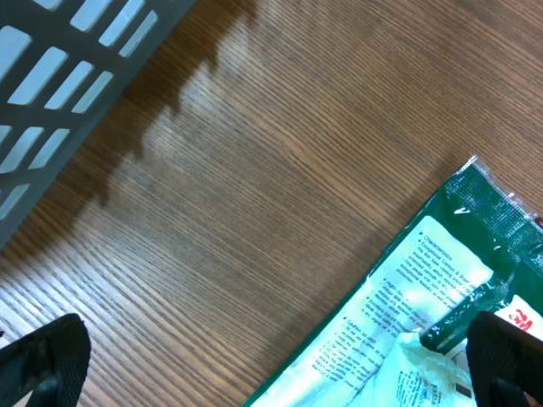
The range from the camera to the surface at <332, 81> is 22.9 cm.
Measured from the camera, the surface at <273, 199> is 23.7 cm away.
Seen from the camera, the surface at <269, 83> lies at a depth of 23.2 cm.
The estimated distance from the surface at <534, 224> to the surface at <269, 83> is 18.3 cm.
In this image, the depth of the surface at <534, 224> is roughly 21.6 cm.
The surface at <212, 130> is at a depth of 23.6 cm.
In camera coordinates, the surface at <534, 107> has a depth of 22.2 cm.
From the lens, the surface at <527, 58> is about 22.0 cm away.
